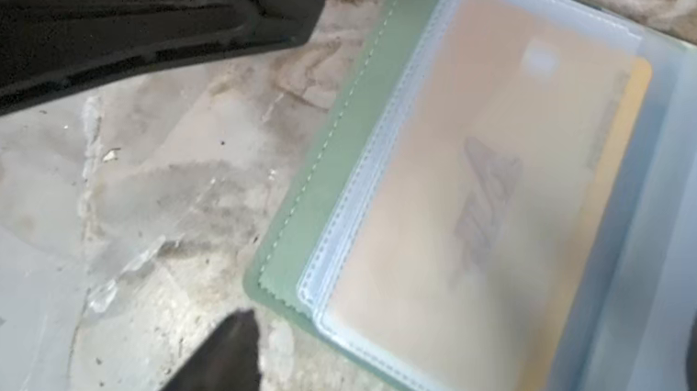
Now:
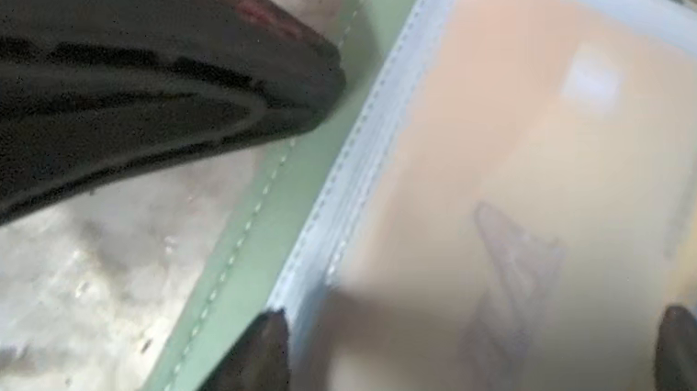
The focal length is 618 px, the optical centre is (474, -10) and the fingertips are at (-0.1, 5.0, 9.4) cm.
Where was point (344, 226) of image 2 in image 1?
[383, 157]
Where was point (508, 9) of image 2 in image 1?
[485, 17]
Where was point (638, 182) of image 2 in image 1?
[570, 121]
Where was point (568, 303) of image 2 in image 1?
[524, 198]
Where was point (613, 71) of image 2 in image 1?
[553, 53]
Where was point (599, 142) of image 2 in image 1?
[544, 97]
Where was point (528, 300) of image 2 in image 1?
[499, 197]
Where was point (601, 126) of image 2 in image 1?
[545, 87]
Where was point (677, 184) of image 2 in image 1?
[591, 119]
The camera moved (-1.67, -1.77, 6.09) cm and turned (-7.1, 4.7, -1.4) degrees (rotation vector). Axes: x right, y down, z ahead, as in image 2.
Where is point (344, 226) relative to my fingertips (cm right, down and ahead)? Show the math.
In image 1: (383, 157)
Lens distortion: small
Without the rotation = (383, 157) rotated by (7.1, -4.7, 1.4) degrees = (330, 76)
Parallax in y = 76 - 226 = -150 px
Pixels from centre = 76 - (-10) = 86 px
Depth = (focal length × move down - pixels from centre × move ahead) / parallax = (618 × (-1.77) - 86 × 6.09) / (-150) = (-1093.86 - 523.74) / (-150) = -1617.6 / (-150) = 10.8 cm
Right of the camera ≈ -2.2 cm
Down from the camera ≈ 3.8 cm
From the fingertips = (right, down, depth) - fingertips = (-2.2, 3.8, 10.8) - (-0.1, 5.0, 9.4) = (-2.1, -1.2, 1.4) cm
Would closing now pinch that exact spot? no
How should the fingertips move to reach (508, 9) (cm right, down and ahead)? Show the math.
In image 1: (485, 17)
Lens distortion: small
Without the rotation = (485, 17) rotated by (7.1, -4.7, 1.4) degrees = (434, -60)
Parallax in x = 434 - 508 = -74 px
Pixels from centre = 434 - 474 = -40 px
Depth = (focal length × move right - pixels from centre × move ahead) / parallax = (618 × (-1.67) - (-40) × 6.09) / (-74) = (-1032.06 - (-243.6)) / (-74) = -788.46 / (-74) = 10.7 cm
Right of the camera = (x - centre x) × depth / focal length = (508 - 474) × 10.7 / 618 = 0.6 cm
Down from the camera = (y - centre y) × depth / focal length = (9 - (-10)) × 10.7 / 618 = 0.3 cm
From the fingertips = (right, down, depth) - fingertips = (0.6, 0.3, 10.7) - (-0.1, 5.0, 9.4) = (0.7, -4.7, 1.3) cm
Would closing now pinch that exact spot? no
